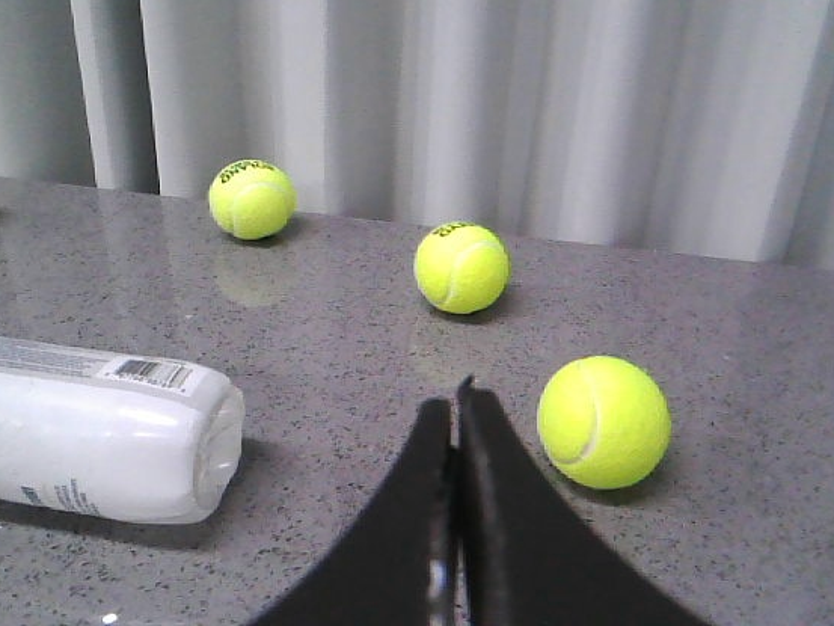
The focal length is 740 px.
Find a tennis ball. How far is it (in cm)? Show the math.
Location: (604, 411)
Opposite edges: (537, 422), (670, 422)
Apparent size = 670 - 537 = 133 px
Physical size ~ 6.5 cm
Depth = focal length * physical size / apparent size = 740 * 6.5 / 133 = 36.2 cm
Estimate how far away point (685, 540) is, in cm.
35.5
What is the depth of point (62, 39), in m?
0.686
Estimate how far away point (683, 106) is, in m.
0.643
